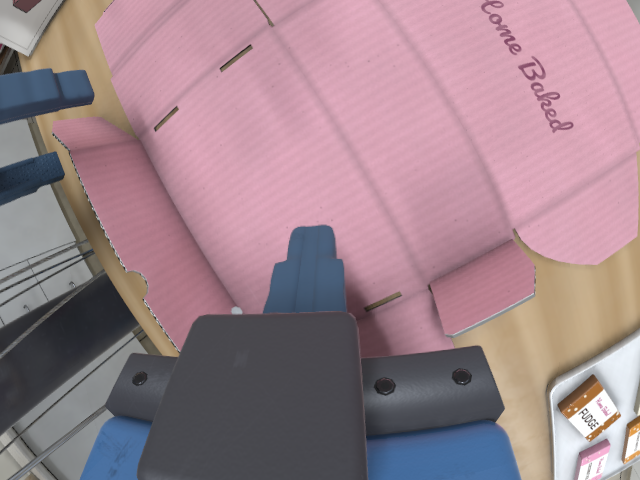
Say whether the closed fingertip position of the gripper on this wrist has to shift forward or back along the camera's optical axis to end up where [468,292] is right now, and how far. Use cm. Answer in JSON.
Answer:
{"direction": "forward", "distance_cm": 3.0}

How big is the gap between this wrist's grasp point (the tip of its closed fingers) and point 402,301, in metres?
0.113

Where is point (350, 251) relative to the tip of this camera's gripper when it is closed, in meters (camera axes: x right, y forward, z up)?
(0.025, 0.079, -0.004)

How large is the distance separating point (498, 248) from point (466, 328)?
0.268 ft

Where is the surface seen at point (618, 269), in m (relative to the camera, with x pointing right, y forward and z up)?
(0.264, 0.193, -0.026)

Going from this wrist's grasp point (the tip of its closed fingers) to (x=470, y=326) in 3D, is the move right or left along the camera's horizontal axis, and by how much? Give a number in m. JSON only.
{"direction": "right", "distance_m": 0.086}

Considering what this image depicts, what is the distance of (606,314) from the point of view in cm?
20.5

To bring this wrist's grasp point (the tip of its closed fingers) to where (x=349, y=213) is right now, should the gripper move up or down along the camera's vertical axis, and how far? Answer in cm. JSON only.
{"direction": "up", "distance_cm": 2.4}

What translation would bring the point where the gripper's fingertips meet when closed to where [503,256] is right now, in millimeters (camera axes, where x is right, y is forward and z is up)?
(130, 38, -7)

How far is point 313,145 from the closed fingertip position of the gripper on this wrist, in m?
0.097

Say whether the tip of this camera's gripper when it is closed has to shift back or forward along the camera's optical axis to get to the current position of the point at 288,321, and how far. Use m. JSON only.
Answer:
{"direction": "back", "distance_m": 0.104}

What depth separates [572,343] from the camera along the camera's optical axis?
0.219 metres

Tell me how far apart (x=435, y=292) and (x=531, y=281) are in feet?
0.234

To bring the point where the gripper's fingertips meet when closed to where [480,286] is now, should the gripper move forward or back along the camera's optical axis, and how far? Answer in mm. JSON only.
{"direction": "forward", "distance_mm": 27}

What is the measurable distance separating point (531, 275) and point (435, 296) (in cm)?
6.9

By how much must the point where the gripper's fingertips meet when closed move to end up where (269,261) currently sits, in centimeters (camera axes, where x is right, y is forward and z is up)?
(-3.8, 9.5, -1.2)

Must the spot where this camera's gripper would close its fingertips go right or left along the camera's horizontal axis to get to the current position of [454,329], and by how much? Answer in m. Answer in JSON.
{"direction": "right", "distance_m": 0.079}

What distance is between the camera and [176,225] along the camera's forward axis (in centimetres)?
25.1

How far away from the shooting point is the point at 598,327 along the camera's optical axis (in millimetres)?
210

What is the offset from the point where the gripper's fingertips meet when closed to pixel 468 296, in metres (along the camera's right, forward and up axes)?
(0.096, 0.027, -0.031)
